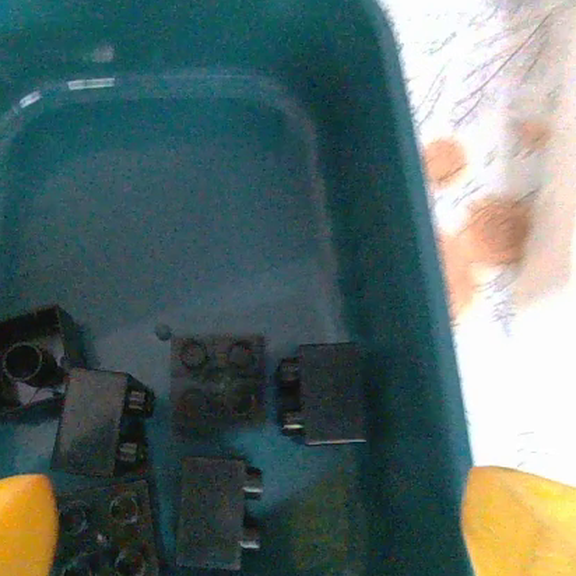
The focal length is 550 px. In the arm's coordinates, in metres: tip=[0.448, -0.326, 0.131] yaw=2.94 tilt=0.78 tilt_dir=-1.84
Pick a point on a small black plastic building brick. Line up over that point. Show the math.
Small black plastic building brick: at (101, 442)
Spot straight below the gripper: (242, 491)
Gap right in the picture: about -0.043 m
Gap up in the picture: about 0.014 m
Picture right, in the arm's axes = (cos(yaw), sin(yaw)) = (cos(2.94), sin(2.94)) = (-0.980, 0.200)
Picture up, in the arm's axes = (-sin(yaw), cos(yaw)) = (-0.200, -0.980)
Move = gap right * picture right + gap up * picture up = -0.043 * (-0.980, 0.200) + 0.014 * (-0.200, -0.980) = (0.039, -0.022) m
Target = tip + move = (0.448, -0.326) + (0.039, -0.022) = (0.487, -0.348) m
Distance to move = sqrt(0.039^2 + (-0.022)^2) = 0.045 m
Already lined up (within 0.02 m)? 0.045 >= 0.02, so no
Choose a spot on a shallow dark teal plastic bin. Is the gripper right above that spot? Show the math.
Shallow dark teal plastic bin: at (141, 146)
Spot straight below the gripper: (242, 491)
Gap right in the picture: about -0.040 m
Gap up in the picture: about 0.135 m
Picture right, in the arm's axes = (cos(yaw), sin(yaw)) = (cos(2.94), sin(2.94)) = (-0.980, 0.200)
Picture up, in the arm's axes = (-sin(yaw), cos(yaw)) = (-0.200, -0.980)
Move = gap right * picture right + gap up * picture up = -0.040 * (-0.980, 0.200) + 0.135 * (-0.200, -0.980) = (0.012, -0.140) m
Target = tip + move = (0.448, -0.326) + (0.012, -0.140) = (0.460, -0.466) m
Distance to move = sqrt(0.012^2 + (-0.140)^2) = 0.141 m
Lined up (within 0.02 m)? 0.141 >= 0.02, so no
